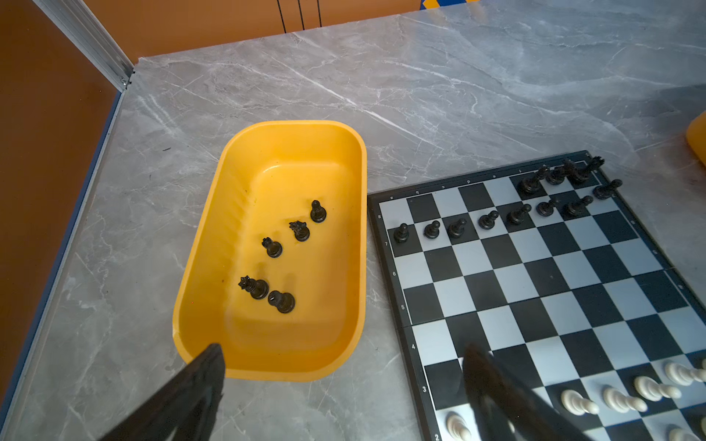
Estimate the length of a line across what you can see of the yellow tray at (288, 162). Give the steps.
True size ~ 24.7 cm
Edges: (268, 380), (272, 122)
Apparent size = sqrt((272 - 268)**2 + (380 - 122)**2) = 258 px
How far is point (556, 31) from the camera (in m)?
0.43
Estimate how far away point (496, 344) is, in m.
0.23
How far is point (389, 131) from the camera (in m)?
0.36
